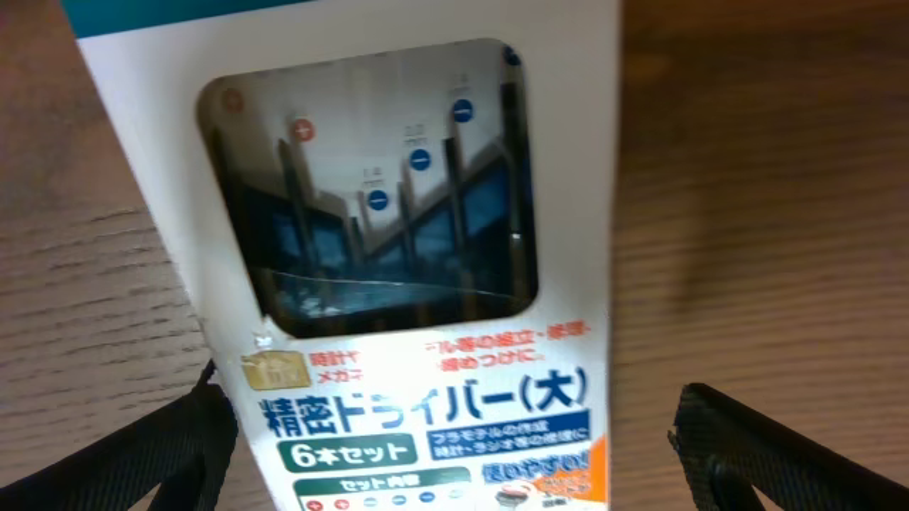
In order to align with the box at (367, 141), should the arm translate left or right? Left.
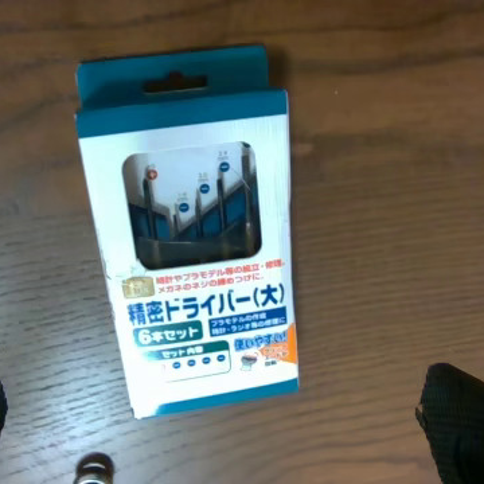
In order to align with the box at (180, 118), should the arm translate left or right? Left.
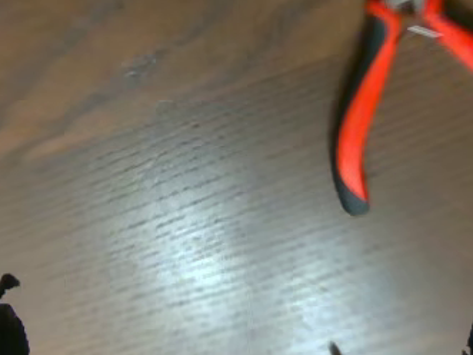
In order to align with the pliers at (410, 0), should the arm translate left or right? Right.
